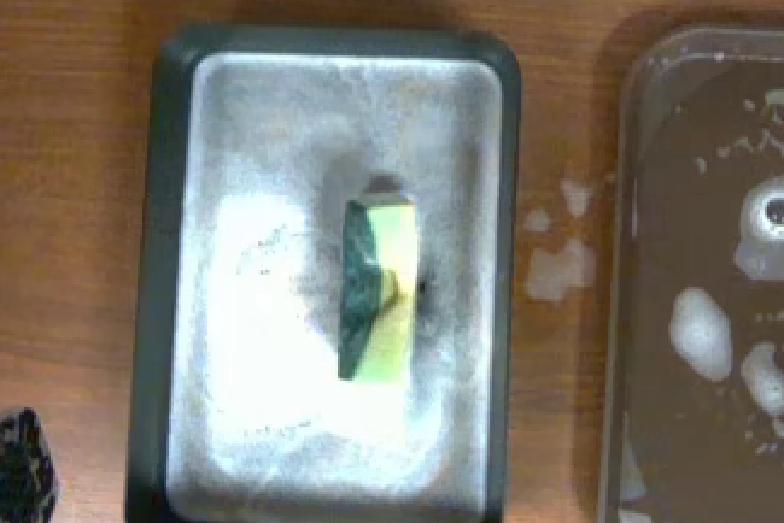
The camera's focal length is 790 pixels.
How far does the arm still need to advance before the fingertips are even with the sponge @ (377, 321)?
approximately 9.3 in
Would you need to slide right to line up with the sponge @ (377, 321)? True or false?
false
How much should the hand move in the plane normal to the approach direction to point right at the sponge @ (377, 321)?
left: 1.2 in / down: 6.3 in
